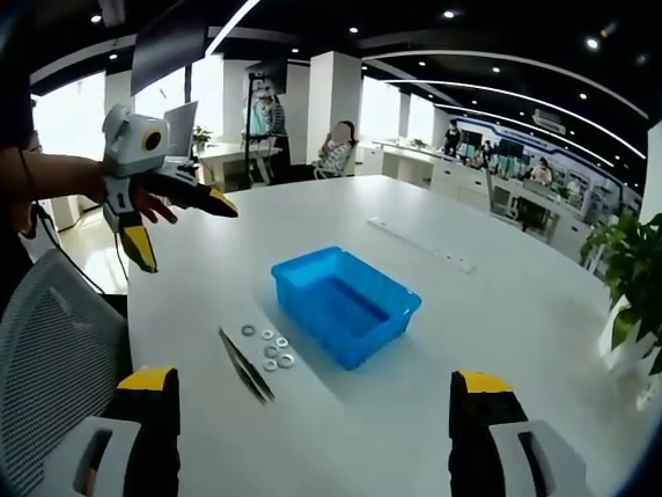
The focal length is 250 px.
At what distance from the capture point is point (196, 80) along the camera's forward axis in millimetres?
2793

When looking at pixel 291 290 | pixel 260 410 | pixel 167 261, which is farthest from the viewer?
pixel 167 261

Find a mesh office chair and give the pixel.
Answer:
[44,364]

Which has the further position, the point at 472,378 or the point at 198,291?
the point at 198,291

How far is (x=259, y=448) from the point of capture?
153 mm

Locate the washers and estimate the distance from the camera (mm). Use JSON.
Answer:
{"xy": [269, 350], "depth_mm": 257}

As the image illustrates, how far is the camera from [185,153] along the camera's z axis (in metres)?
0.743

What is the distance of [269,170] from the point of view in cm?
242.7

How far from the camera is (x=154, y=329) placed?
0.251 m

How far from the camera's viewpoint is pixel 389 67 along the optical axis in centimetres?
392.4

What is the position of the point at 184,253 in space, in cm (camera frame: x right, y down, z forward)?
(-29.3, 0.6, 42.9)

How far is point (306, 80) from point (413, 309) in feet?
15.972

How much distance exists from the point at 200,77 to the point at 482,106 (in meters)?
6.083

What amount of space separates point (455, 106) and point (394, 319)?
681.8cm

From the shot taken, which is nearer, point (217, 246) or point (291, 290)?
point (291, 290)

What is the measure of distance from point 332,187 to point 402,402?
0.848 meters

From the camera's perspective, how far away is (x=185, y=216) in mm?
602

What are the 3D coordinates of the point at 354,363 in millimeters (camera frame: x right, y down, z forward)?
(26, 119, 234)

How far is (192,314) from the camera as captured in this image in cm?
28.9
